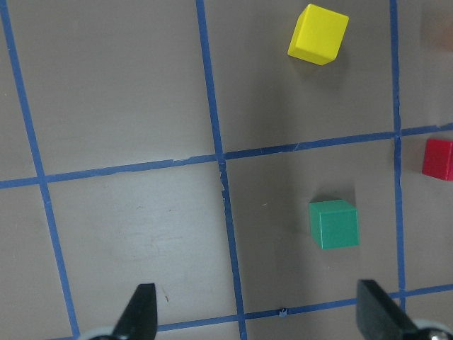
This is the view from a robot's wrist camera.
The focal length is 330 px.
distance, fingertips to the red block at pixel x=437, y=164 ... 15.0 in.
